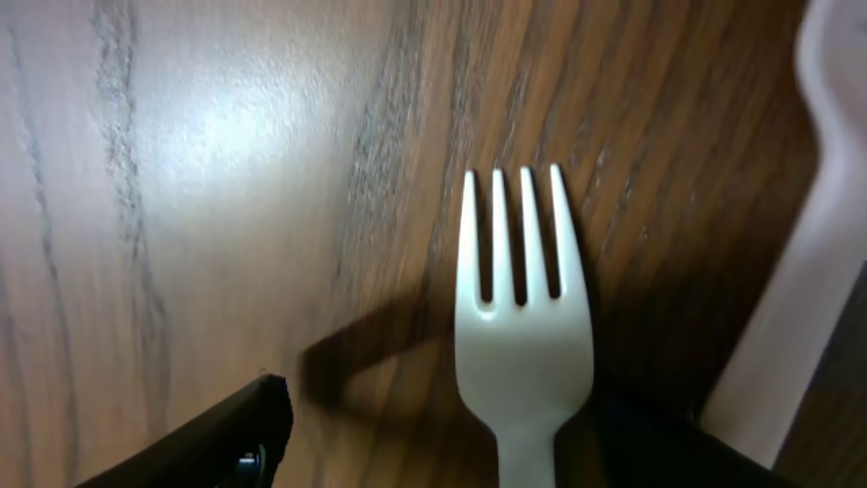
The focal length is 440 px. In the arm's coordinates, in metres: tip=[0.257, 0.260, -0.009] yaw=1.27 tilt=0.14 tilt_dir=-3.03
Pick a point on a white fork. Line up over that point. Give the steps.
White fork: pixel (526, 326)
Going straight down, the gripper lands at: (433, 391)
Gap right in the image ~ 0.018 m
Gap up in the image ~ 0.020 m
Image right, in the arm's axes = (cos(yaw), sin(yaw)) = (cos(1.27), sin(1.27)) = (0.296, 0.955)
Image up, in the arm's axes = (-sin(yaw), cos(yaw)) = (-0.955, 0.296)
Move = gap right * image right + gap up * image up = 0.018 * (0.296, 0.955) + 0.020 * (-0.955, 0.296) = (-0.014, 0.023) m
Goal = tip + move = (0.257, 0.260) + (-0.014, 0.023) = (0.243, 0.283) m
Length of the move = sqrt((-0.014)**2 + 0.023**2) = 0.027 m
Already lined up (within 0.02 m)? 0.027 >= 0.02, so no
